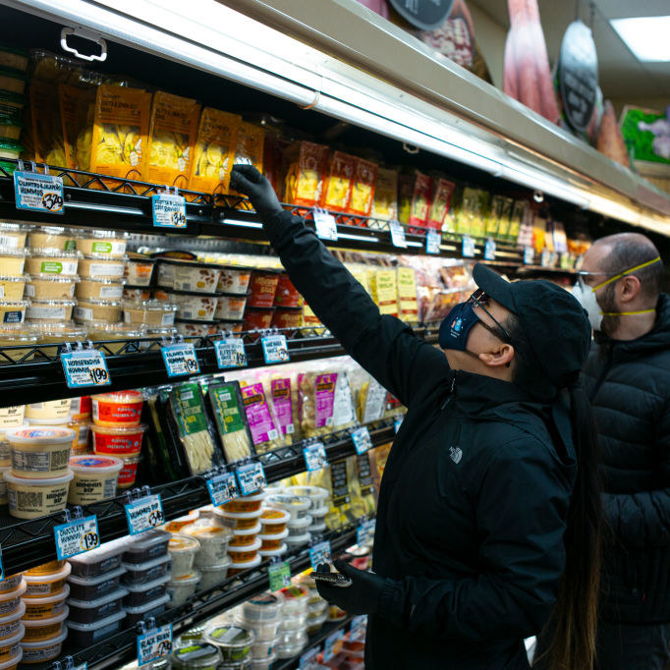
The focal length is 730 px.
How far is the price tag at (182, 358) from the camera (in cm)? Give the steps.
Endpoints: (176, 343), (185, 376)
Physical size: about 8.5 cm
Apparent size = sqrt((185 - 176)^2 + (376 - 343)^2) = 34 px
Depth = focal length * physical size / apparent size = 730 * 8.5 / 34 = 182.5 cm
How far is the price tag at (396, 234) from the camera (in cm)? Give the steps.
Endpoints: (394, 220), (401, 248)
Physical size: about 10.6 cm
Apparent size = sqrt((401 - 394)^2 + (248 - 220)^2) = 29 px
Depth = focal length * physical size / apparent size = 730 * 10.6 / 29 = 266.8 cm
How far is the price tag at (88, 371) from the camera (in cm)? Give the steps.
Endpoints: (62, 367), (107, 367)
Physical size: about 9.7 cm
Apparent size = 107 - 62 = 45 px
Depth = focal length * physical size / apparent size = 730 * 9.7 / 45 = 157.4 cm
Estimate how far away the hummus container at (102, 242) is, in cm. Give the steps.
Endpoints: (76, 241), (126, 245)
Physical size: about 13.1 cm
Apparent size = sqrt((126 - 76)^2 + (245 - 241)^2) = 50 px
Depth = focal length * physical size / apparent size = 730 * 13.1 / 50 = 191.3 cm
